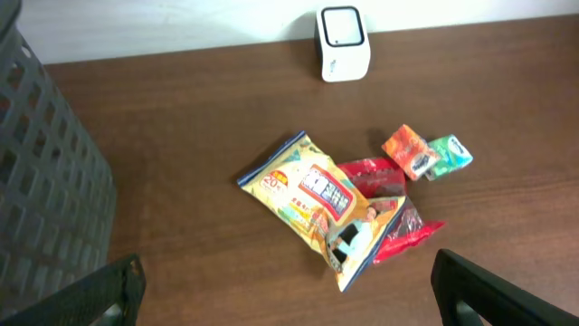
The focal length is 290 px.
<question>Let me know the depth of the surface at (282, 113). I need it in mm. No need to be exact.</question>
<answer>531</answer>
<question>quick q: the surface at (244, 190) under 800 mm from the cam? Return a boolean.</question>
<answer>true</answer>
<question>What's the camera's distance to the surface at (147, 100)? I need it in mm. No need to be exact.</question>
<answer>539</answer>
<question>is the surface at (526, 149) closer than 920 mm to the camera
Return a boolean.</question>
<answer>true</answer>
